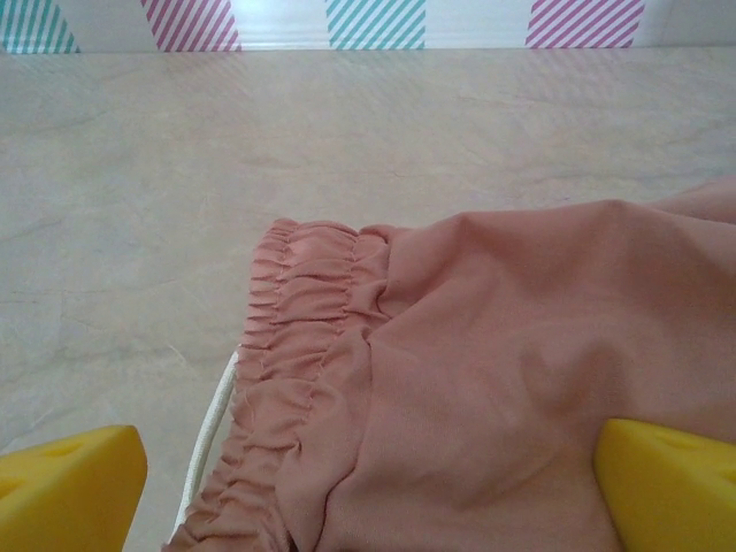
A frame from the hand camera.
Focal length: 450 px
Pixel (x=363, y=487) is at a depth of 85 millimetres.
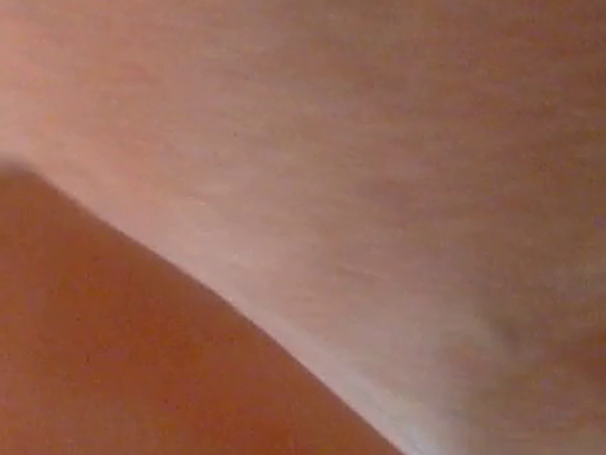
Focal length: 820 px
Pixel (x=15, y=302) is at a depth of 100 millimetres.
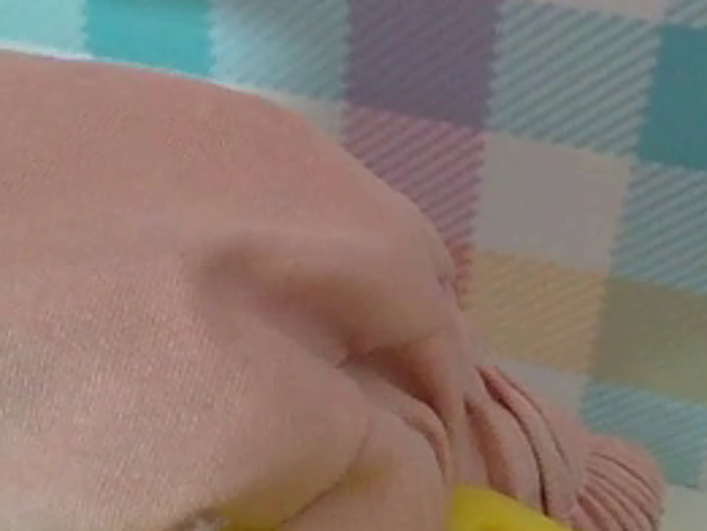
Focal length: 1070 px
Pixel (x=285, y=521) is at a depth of 72 millimetres.
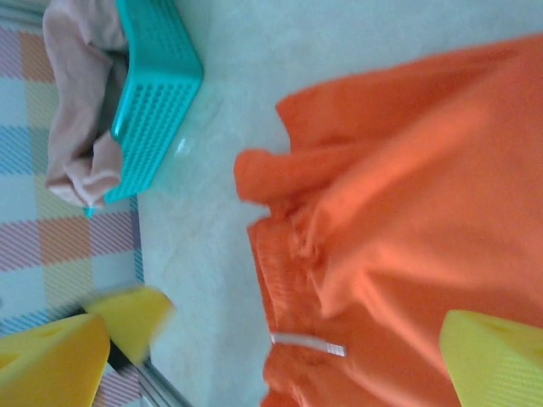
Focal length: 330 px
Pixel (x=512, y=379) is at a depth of 67 millimetres.
